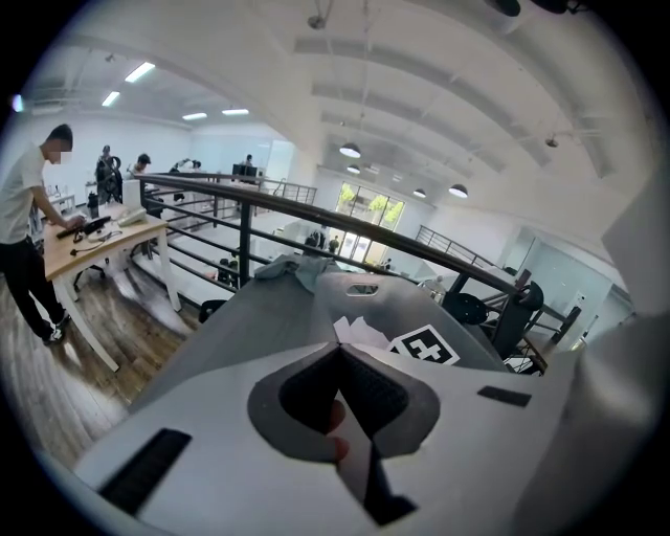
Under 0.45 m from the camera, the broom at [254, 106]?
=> Not in this picture
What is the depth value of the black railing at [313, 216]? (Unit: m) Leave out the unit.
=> 0.80
